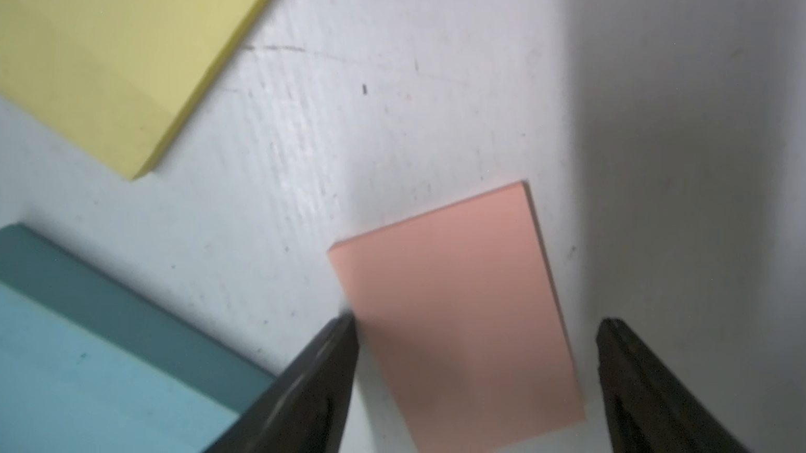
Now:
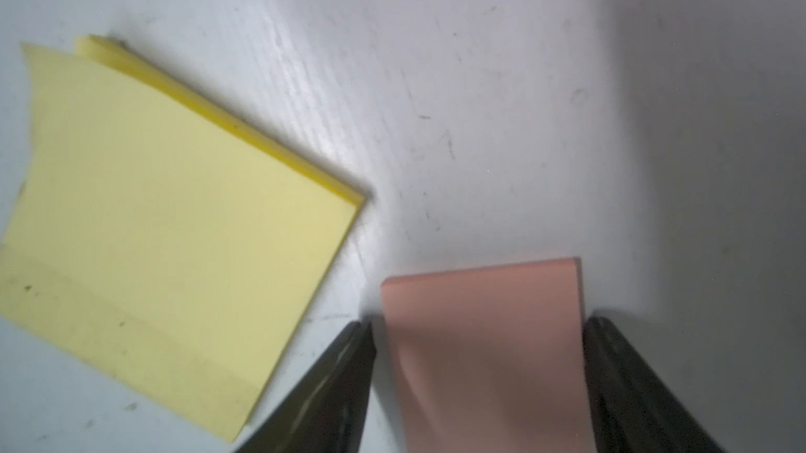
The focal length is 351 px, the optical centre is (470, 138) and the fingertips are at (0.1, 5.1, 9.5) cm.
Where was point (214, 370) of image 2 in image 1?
[113, 82]
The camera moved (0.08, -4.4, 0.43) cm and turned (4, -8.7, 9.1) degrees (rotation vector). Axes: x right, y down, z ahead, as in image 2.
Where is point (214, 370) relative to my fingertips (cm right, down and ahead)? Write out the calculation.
Match in image 1: (113, 82)
Lens distortion: small, but non-square pixels can throw off triangulation
Estimated depth ≈ 8.1 cm
Right of the camera ≈ -6.0 cm
Down from the camera ≈ 5.0 cm
From the fingertips = (right, down, depth) - fingertips = (-6.0, 5.0, 8.1) - (0.1, 5.1, 9.5) = (-6.1, -0.1, -1.4) cm
Is that point where the fingertips would close? no
